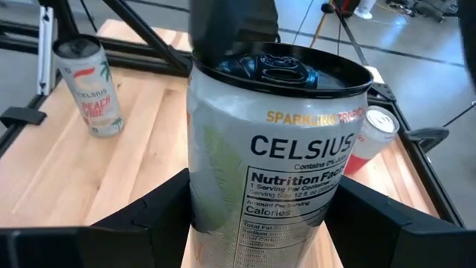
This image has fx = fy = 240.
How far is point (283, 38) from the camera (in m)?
2.41
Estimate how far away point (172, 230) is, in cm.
7.5
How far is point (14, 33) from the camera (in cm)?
49.8
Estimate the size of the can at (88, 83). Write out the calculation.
Physical span ~ 15.3 cm
Endpoints: (73, 35), (105, 136)
Apparent span = sqrt((105 - 73)**2 + (136 - 35)**2) = 106 px
